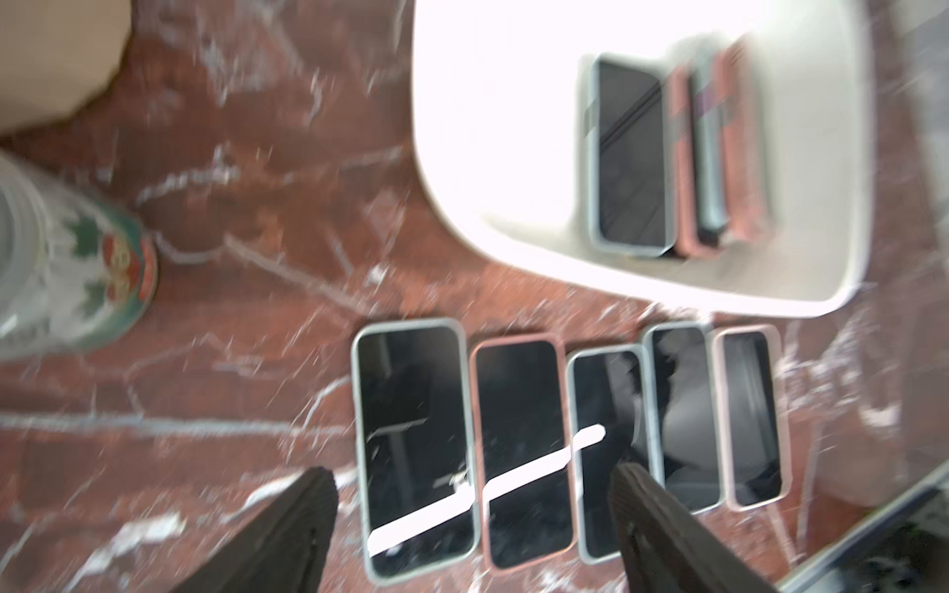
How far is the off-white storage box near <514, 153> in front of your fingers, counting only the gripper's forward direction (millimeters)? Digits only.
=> 217
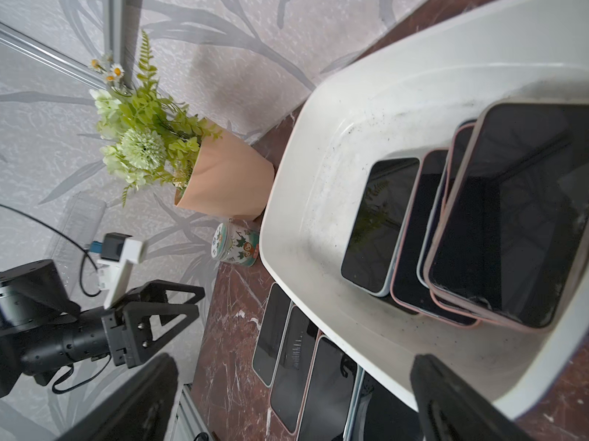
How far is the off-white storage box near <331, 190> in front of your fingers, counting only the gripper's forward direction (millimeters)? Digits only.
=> 326
